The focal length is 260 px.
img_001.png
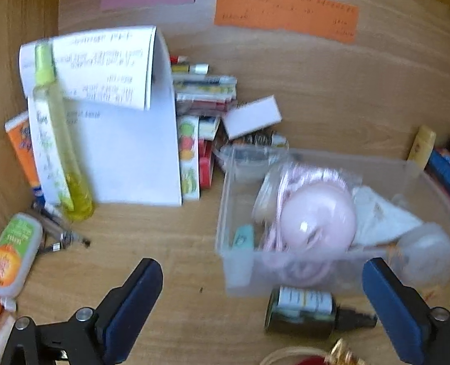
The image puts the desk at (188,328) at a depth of 19.1cm.
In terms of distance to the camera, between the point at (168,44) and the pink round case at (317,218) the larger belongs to the point at (168,44).
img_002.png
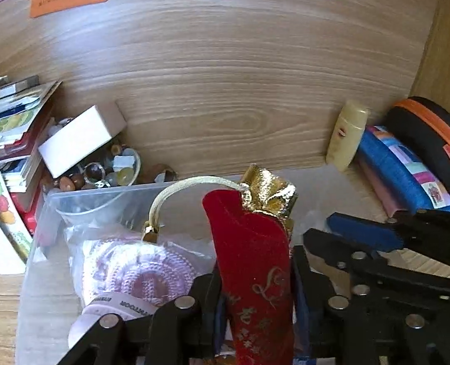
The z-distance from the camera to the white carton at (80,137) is 19.2cm.
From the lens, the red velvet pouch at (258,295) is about 8.3cm away.
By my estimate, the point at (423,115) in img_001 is 35.8cm from the camera.
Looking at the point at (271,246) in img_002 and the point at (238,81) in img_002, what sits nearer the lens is the point at (271,246) in img_002.
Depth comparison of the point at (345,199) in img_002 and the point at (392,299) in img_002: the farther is the point at (345,199) in img_002.
